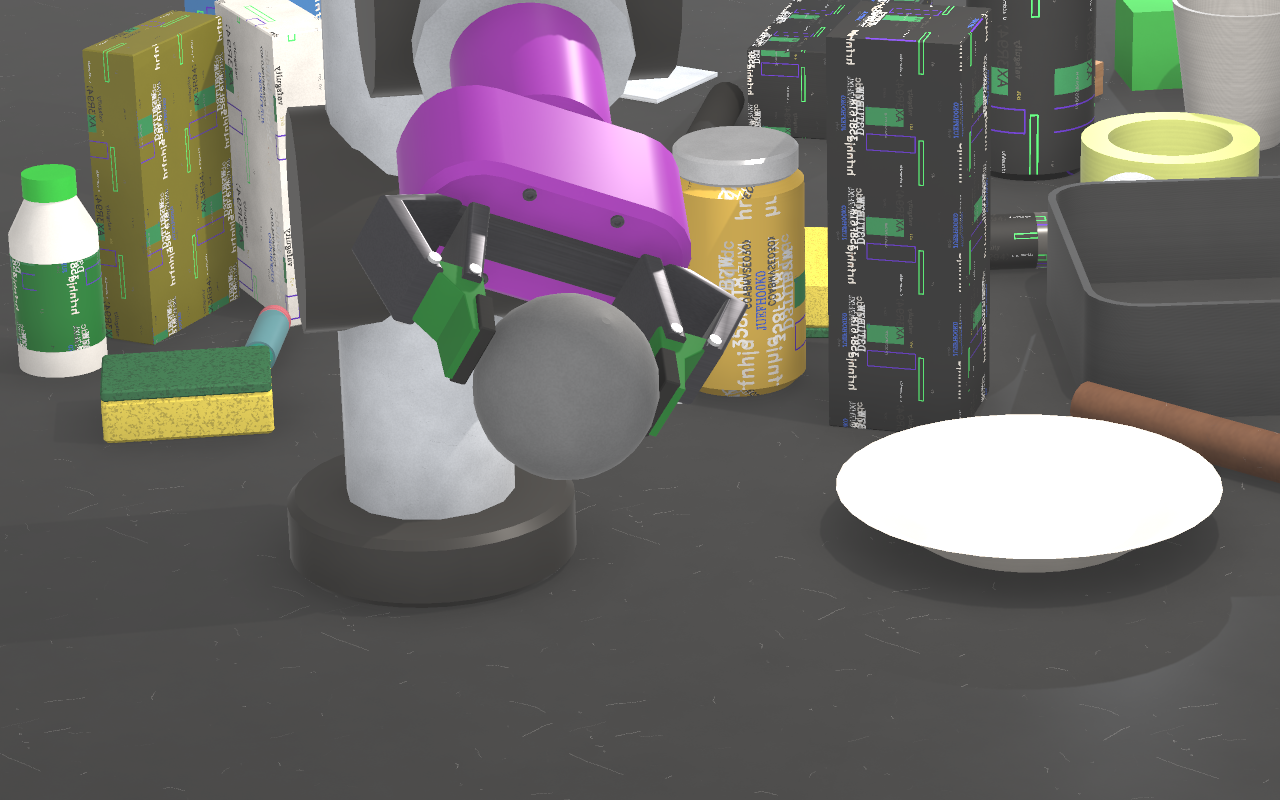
Q: What depth would a depth sensor at the camera report for the box seen at [908, 214]?
A: Around 202 centimetres
Q: If I drew a straight line from the box seen at [908, 214] to pixel [249, 18], how long would it be?
A: Around 43 centimetres
Q: Farther one, pixel [1035, 125] or pixel [198, 413]?
A: Pixel [1035, 125]
Q: Any idea how far the marker seen at [270, 330] is from the bottle seen at [56, 277]?
A: Around 12 centimetres
Q: Judge whether pixel [878, 400] lies more than 90 centimetres away from the camera. Answer yes or no.
A: Yes
Q: Quick one: depth of the bottle seen at [56, 277]?
A: Around 216 centimetres
